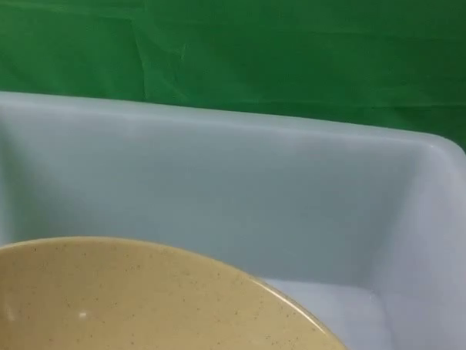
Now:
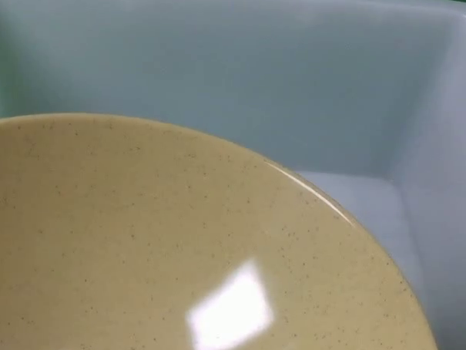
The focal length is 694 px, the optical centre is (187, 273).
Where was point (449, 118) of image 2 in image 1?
[421, 235]
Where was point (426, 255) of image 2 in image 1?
out of view
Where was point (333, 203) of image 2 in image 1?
[310, 316]
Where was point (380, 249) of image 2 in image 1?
out of view
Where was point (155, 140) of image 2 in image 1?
[153, 260]
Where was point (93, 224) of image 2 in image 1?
[97, 333]
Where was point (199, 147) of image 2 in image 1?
[193, 266]
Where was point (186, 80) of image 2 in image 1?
[181, 199]
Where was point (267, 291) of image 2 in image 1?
out of view
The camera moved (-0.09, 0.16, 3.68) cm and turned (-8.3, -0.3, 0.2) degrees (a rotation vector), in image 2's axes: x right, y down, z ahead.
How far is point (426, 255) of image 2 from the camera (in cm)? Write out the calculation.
In image 1: out of view, so can't triangulate
Estimated depth ≈ 52.1 cm
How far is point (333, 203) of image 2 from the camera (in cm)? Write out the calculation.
In image 1: (310, 316)
Lens distortion: small
Corrected for the turn = (310, 316) rotated by (8.3, 0.3, -0.2) degrees = (314, 215)
Disparity in x = 314 - 333 = -19 px
Pixels from centre = 314 - 187 = 127 px
Depth = (focal length * move right - pixels from centre * move ahead) / disparity = (694 * (-0.09) - 127 * 3.68) / (-19) = (-62.46 - 467.36) / (-19) = -529.82 / (-19) = 27.9 cm
